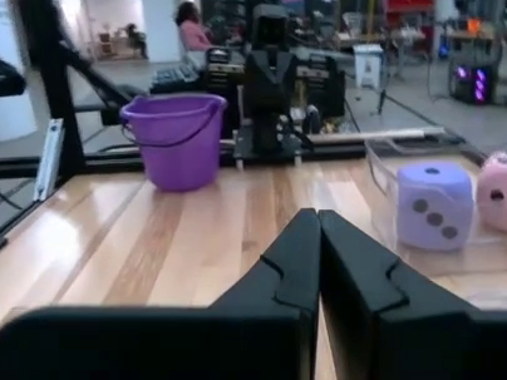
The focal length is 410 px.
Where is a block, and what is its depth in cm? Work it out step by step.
Pixel: (434, 183)
Endpoints: (434, 162), (434, 250)
Size in the image = 250 - 162 = 88 px
Physical size ≈ 10.1 cm
Distance = focal length · physical size / size in the image = 410 · 10.1 / 88 = 47.1 cm
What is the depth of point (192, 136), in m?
0.607
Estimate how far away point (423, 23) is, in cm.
519.5
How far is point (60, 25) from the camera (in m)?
0.684
